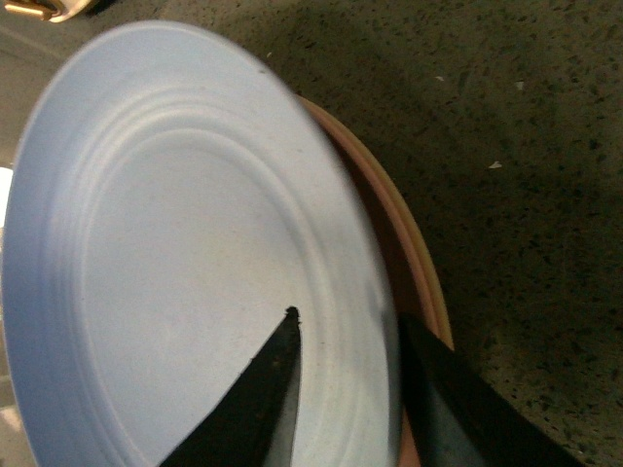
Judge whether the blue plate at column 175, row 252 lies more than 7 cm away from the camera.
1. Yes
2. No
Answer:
1
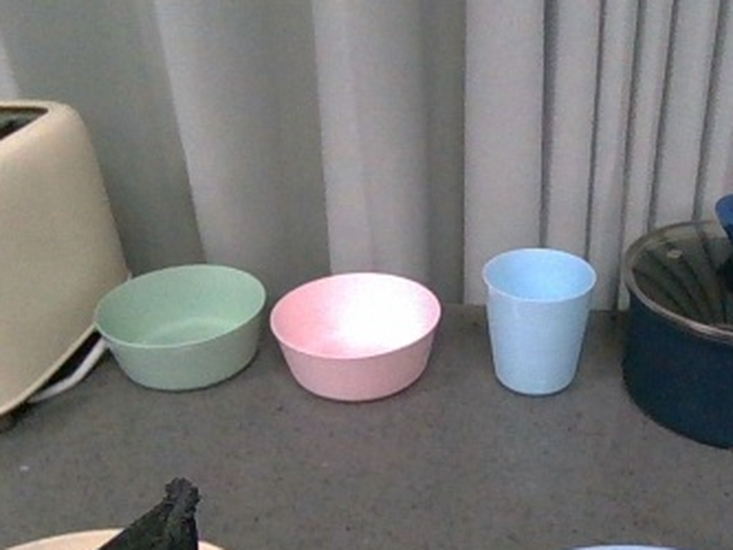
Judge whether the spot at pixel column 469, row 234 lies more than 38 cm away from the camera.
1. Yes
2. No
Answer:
1
